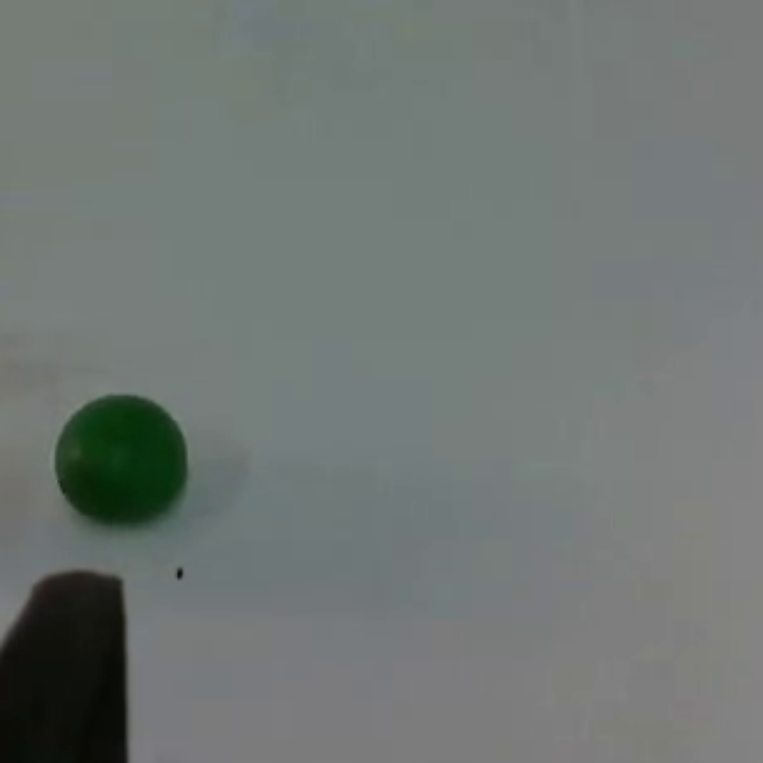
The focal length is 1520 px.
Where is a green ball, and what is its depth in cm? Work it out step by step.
Location: (123, 446)
Edge pixels: (56, 459), (186, 459)
Apparent size = 186 - 56 = 130 px
Real size ≈ 4.3 cm
Distance = focal length * real size / apparent size = 1520 * 4.3 / 130 = 50.3 cm
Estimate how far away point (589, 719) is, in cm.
46.4
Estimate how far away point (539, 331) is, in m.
0.567
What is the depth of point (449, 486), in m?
0.522
